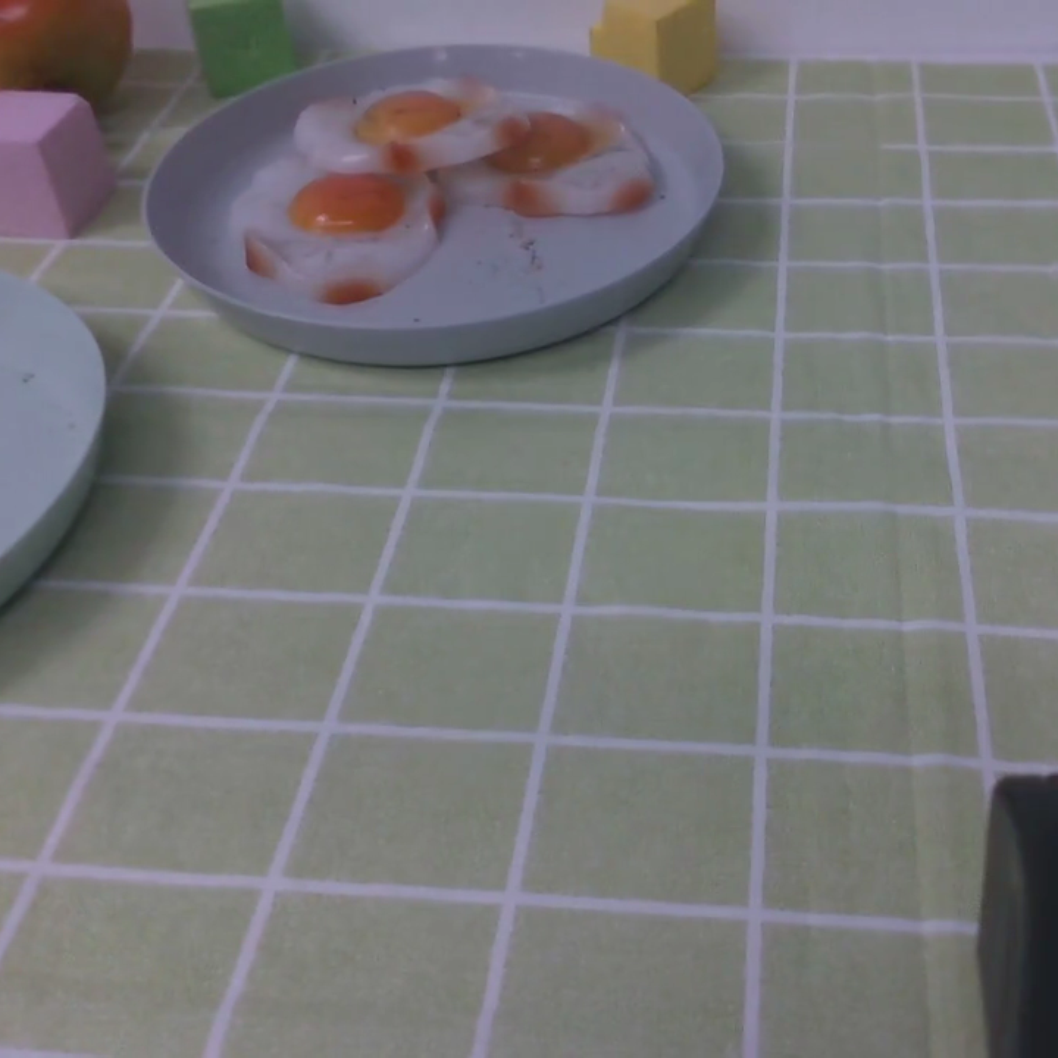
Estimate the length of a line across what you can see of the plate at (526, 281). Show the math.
Real size ≈ 18.2 cm
Edge pixels: (152, 236), (724, 175)
Size in the image = sqrt((724 - 152)^2 + (236 - 175)^2) = 575 px
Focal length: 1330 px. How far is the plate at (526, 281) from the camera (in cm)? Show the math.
Distance = focal length * real size / size in the image = 1330 * 18.2 / 575 = 42.1 cm
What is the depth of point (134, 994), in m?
0.251
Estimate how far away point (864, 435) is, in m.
0.361
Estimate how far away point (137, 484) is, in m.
0.356
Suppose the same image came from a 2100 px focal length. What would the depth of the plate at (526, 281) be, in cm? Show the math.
Distance = focal length * real size / size in the image = 2100 * 18.2 / 575 = 66.5 cm
